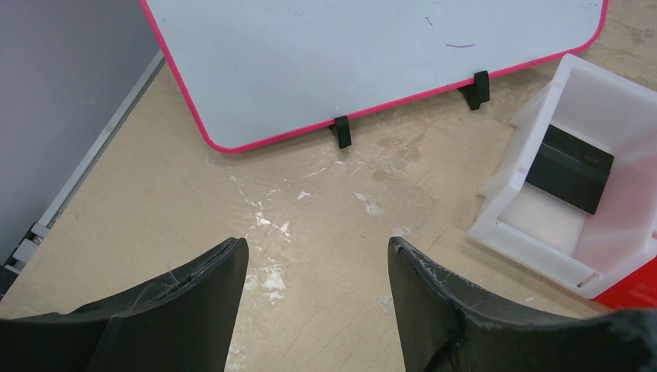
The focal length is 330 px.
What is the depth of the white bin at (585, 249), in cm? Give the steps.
Actual size ~ 18.5 cm
Edge pixels: (544, 275), (632, 82)
Size in pixels = sqrt((632 - 544)**2 + (275 - 82)**2) = 212 px
Depth = focal length * actual size / size in pixels = 330 * 18.5 / 212 = 28.8 cm
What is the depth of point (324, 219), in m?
0.34
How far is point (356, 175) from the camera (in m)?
0.35
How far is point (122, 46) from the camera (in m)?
0.38
